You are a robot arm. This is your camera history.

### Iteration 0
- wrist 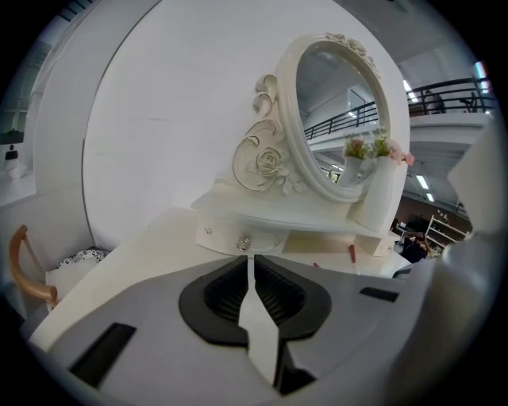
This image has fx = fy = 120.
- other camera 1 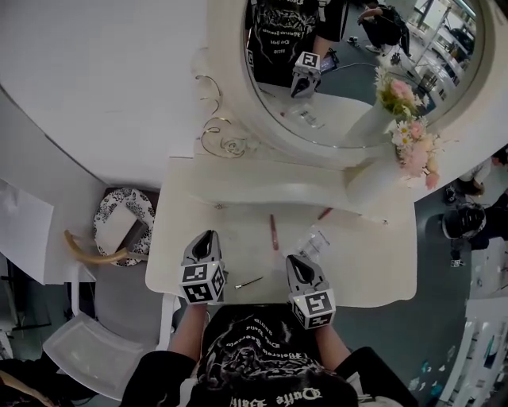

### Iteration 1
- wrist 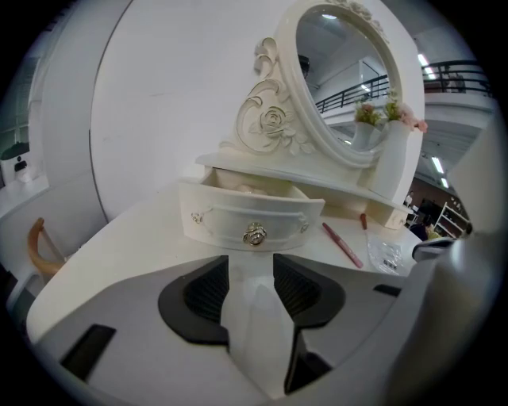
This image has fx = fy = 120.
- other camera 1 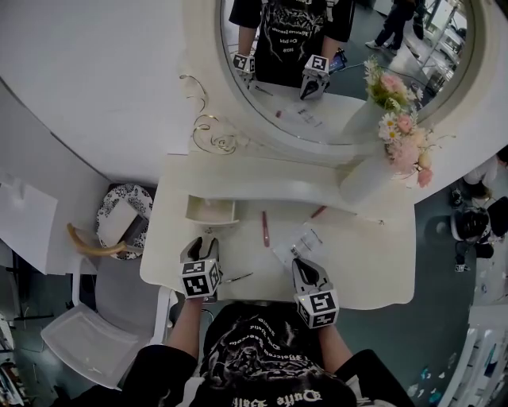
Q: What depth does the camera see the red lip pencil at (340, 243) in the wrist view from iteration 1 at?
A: It's 0.174 m away.
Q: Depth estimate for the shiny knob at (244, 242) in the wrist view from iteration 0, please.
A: I'd say 0.200 m.
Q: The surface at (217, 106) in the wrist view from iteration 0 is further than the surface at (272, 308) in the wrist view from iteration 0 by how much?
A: by 0.169 m
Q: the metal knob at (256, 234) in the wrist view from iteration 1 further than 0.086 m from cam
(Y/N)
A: Y
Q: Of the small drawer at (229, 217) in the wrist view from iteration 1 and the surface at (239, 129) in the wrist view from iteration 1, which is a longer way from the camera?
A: That would be the surface at (239, 129) in the wrist view from iteration 1.
